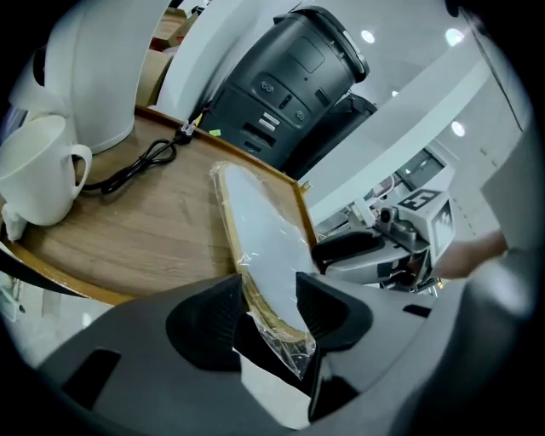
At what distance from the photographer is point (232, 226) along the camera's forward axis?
0.14 meters

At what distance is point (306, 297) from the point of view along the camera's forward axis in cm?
7.9

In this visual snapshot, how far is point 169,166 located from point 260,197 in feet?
0.49

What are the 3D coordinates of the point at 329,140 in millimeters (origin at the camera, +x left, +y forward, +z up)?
(-440, 844, 556)

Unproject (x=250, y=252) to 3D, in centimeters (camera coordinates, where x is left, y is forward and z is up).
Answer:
(2.2, 13.9, -4.3)

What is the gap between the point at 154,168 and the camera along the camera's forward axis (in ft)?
0.46

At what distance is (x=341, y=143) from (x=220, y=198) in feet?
2.49

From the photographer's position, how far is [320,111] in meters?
0.59

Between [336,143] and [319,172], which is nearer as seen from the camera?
[319,172]

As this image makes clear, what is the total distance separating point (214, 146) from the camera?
0.787ft

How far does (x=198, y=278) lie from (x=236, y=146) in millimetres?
722

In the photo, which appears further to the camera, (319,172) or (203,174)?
(319,172)

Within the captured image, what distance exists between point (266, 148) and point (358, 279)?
2.546ft

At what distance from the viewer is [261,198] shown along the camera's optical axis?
7.72 inches

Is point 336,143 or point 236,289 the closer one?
point 236,289

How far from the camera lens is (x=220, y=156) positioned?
23.7 centimetres

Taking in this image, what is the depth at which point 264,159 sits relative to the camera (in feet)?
2.56
